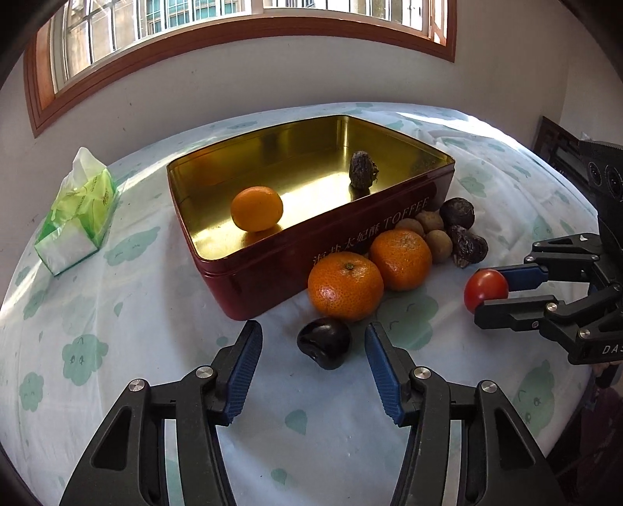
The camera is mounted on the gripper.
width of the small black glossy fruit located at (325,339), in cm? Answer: 2.5 cm
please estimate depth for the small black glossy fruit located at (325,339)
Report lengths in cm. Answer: 11.0 cm
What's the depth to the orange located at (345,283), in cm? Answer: 11.9 cm
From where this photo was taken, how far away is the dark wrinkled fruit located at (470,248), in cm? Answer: 14.4 cm
